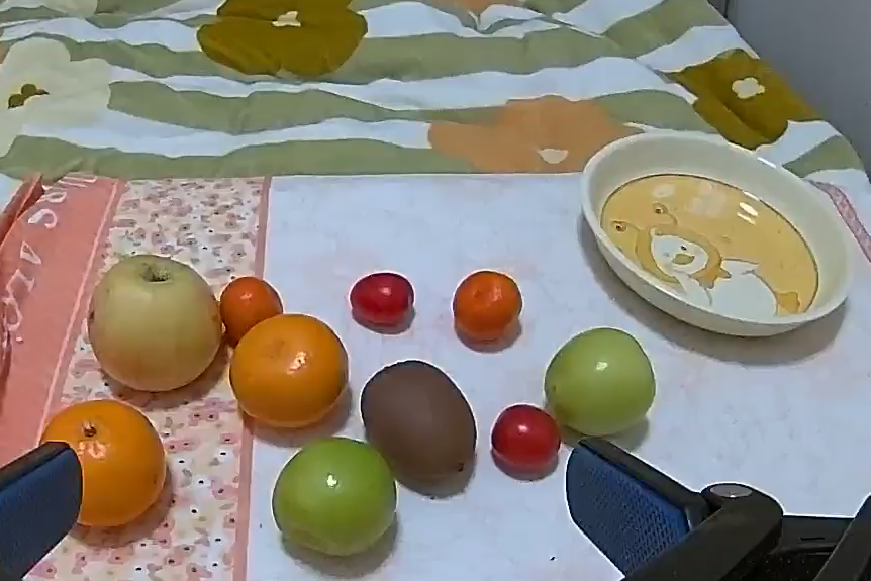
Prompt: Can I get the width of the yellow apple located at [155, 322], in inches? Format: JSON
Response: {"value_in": 2.7}

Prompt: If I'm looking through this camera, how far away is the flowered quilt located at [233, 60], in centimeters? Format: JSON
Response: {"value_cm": 106.5}

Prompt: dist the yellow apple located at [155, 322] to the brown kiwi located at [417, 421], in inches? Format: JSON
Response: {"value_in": 5.4}

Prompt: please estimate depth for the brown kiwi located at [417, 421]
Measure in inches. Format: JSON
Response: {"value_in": 13.6}

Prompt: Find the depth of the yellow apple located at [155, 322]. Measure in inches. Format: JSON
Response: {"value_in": 14.6}

